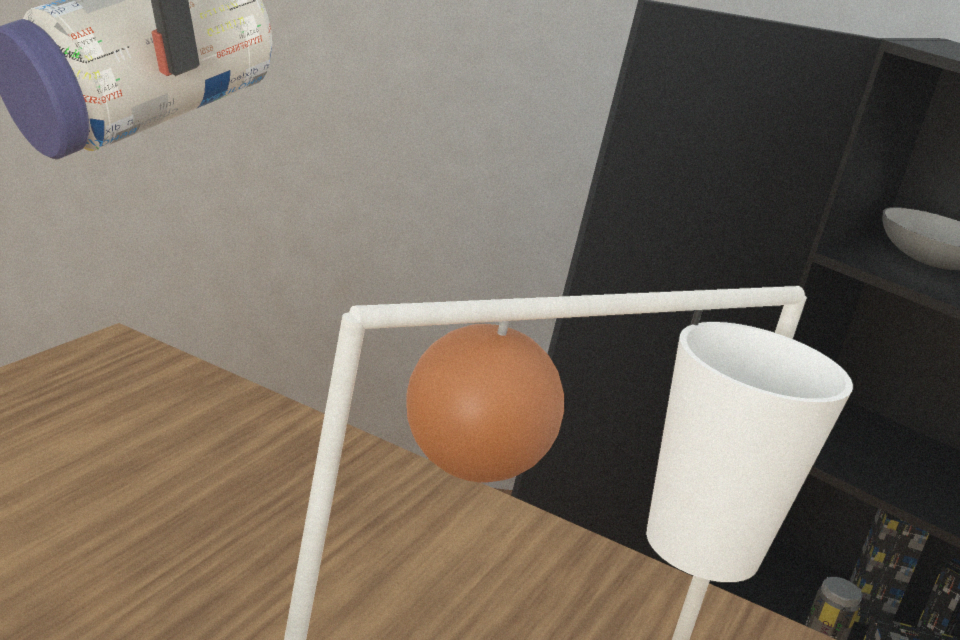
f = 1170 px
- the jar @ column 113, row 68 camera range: 54cm
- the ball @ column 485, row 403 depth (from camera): 46cm
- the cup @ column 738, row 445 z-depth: 50cm
